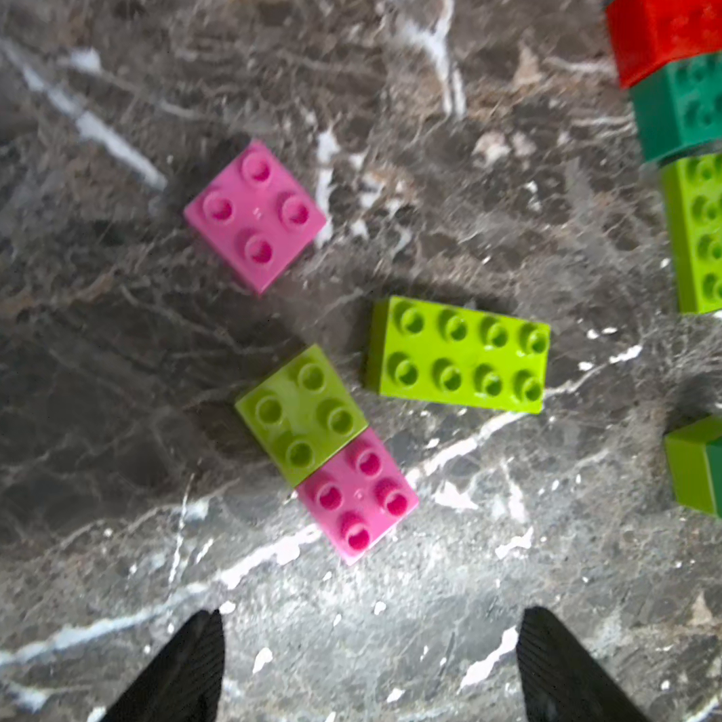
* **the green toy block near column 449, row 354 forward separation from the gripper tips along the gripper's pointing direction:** 8.2 centimeters.
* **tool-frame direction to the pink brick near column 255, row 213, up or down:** Up.
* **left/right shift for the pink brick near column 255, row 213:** 3.3 centimeters left.
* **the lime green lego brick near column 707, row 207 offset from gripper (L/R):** 15.0 centimeters right.
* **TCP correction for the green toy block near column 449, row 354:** 3.0 centimeters right, 2.1 centimeters up.
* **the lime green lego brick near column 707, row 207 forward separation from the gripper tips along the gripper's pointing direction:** 14.5 centimeters.
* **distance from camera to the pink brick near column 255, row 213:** 13.9 centimeters.
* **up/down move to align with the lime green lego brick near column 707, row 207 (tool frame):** 5.7 centimeters up.
